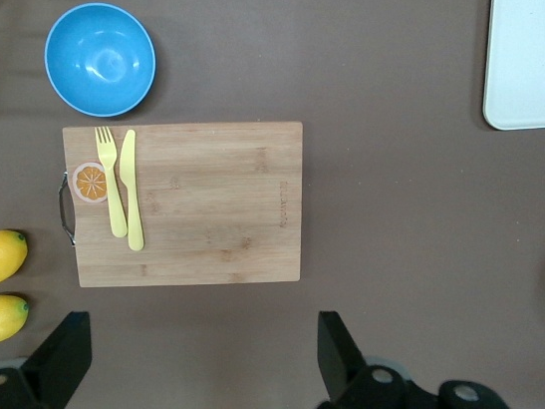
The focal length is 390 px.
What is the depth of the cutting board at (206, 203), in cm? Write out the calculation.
Actual size ≈ 32.6 cm
Edges: (73, 207), (301, 201)
Size in pixels = √((301 − 73)² + (207 − 201)²) = 228 px
Depth = focal length × actual size / size in pixels = 390 × 32.6 / 228 = 55.8 cm
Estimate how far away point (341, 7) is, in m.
0.522
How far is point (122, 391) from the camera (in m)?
0.619
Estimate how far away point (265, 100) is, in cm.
54.2
